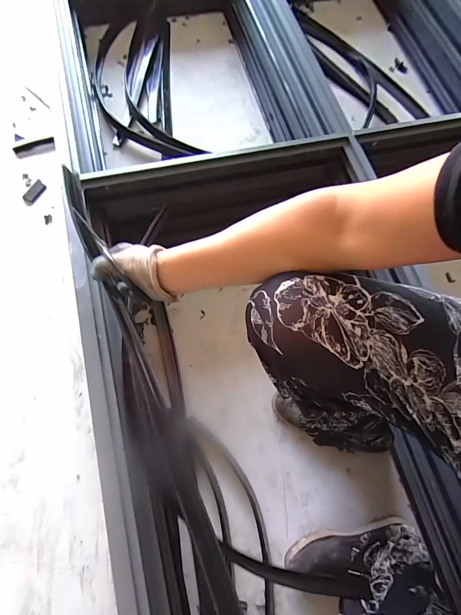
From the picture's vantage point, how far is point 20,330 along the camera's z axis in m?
0.77

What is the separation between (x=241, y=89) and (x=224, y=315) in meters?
0.83

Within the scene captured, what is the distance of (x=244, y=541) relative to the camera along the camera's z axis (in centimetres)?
55.4

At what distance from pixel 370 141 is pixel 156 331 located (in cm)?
63.8

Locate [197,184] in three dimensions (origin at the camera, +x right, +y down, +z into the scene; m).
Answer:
(-0.070, -0.247, 0.736)

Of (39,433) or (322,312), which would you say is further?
(39,433)

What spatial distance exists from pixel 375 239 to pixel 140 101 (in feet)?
3.91

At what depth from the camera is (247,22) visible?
118.0 centimetres

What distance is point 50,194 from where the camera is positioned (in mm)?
955

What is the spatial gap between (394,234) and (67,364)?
715 millimetres

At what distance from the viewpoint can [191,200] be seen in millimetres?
748

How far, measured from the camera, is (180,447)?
0.62 m

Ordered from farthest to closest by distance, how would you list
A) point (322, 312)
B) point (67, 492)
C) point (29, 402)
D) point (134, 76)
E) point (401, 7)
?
point (401, 7) → point (134, 76) → point (29, 402) → point (67, 492) → point (322, 312)

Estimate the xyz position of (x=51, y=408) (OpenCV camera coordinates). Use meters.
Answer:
(-0.397, 0.234, 0.679)

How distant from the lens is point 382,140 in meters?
0.78

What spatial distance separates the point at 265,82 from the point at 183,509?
1.19 meters

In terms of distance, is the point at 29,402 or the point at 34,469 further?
the point at 29,402

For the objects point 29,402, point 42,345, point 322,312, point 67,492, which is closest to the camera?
point 322,312

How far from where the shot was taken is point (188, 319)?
0.79 metres

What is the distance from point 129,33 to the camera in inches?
51.10

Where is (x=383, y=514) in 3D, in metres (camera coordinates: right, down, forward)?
(0.310, 0.426, 0.582)

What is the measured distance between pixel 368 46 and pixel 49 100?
44.18 inches

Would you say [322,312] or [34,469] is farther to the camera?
[34,469]
